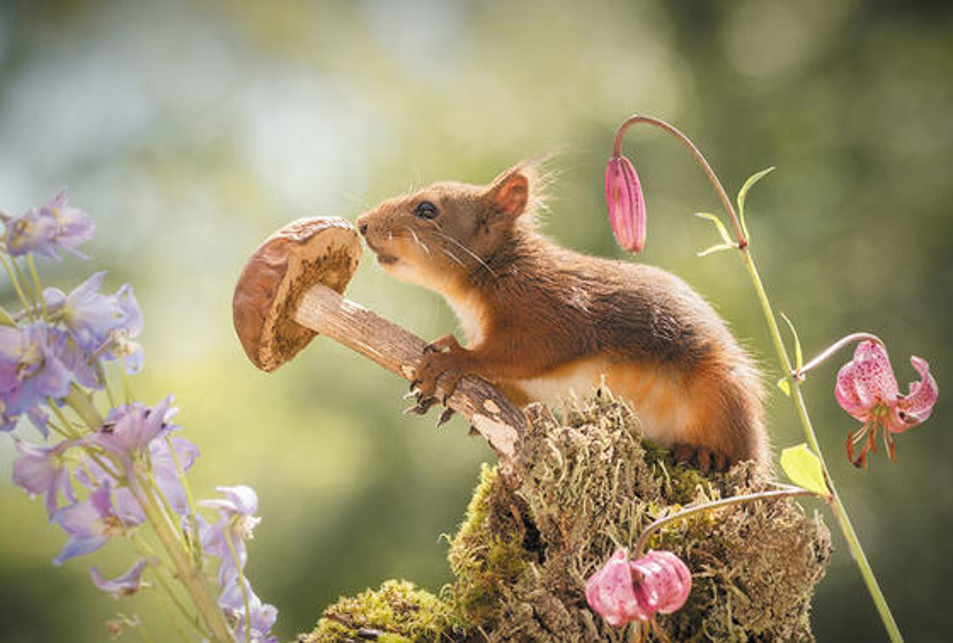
Give an estimate of the distance between the mushroom stem at (x=405, y=364) and the brown mushroom cap at (x=288, y=283). Roughly is fine.
0.05 m
What's the camera depth reading for the brown mushroom cap? Roughly is fine.
0.46 m
Which is more close to camera, the mushroom stem at (x=405, y=364) or the surface at (x=114, y=439)?
the surface at (x=114, y=439)
What's the distance from my viewpoint to the red squirrel? Roughly is fine.
0.49 m
The mushroom — depth? Roughly is fine.
0.47 m
Which is nearer to us in this shot, the surface at (x=43, y=363) or the surface at (x=708, y=398)?
the surface at (x=43, y=363)
From this vantage point, how far off is the surface at (x=516, y=211)? Roughly is fine.
0.53 m
